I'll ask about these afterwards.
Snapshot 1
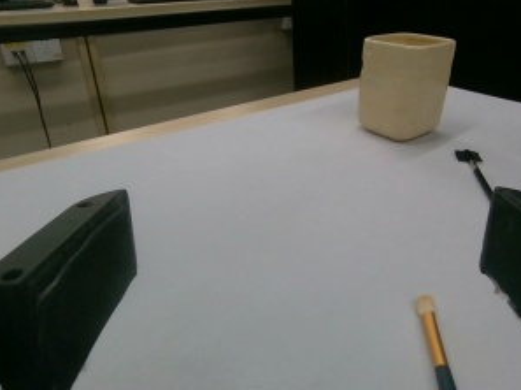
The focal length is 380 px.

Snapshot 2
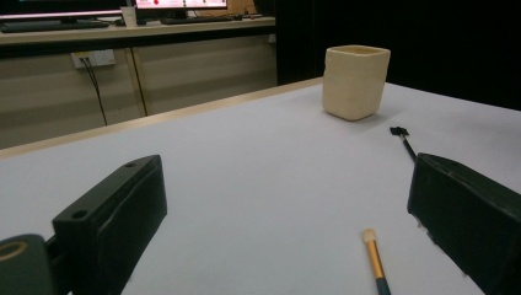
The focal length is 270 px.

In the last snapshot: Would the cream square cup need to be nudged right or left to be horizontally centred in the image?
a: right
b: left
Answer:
b
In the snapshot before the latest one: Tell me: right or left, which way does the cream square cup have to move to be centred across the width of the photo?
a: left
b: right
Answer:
a
